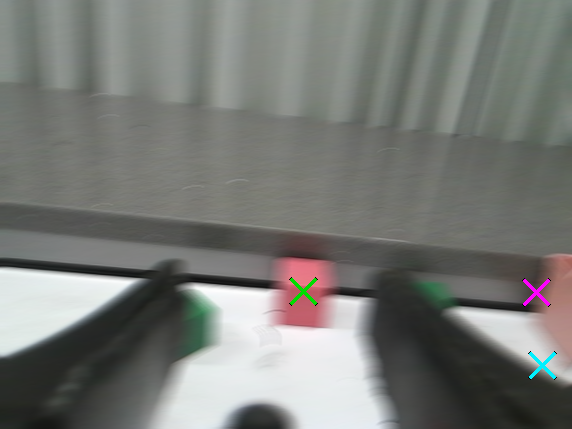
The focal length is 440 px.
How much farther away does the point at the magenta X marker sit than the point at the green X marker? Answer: Roughly 8.9 cm.
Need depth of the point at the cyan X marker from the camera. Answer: Roughly 52.9 cm.
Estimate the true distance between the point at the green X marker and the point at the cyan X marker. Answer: Roughly 30.1 cm.
